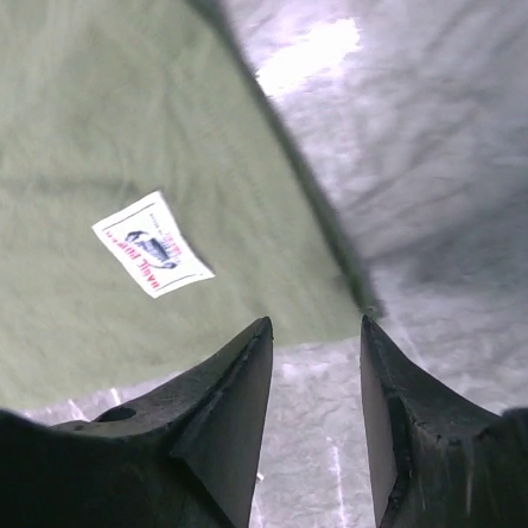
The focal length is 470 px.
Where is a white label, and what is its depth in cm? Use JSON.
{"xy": [140, 234], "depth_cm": 19.4}
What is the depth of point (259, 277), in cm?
18.5
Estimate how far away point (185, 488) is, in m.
0.067
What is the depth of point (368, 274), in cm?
16.9
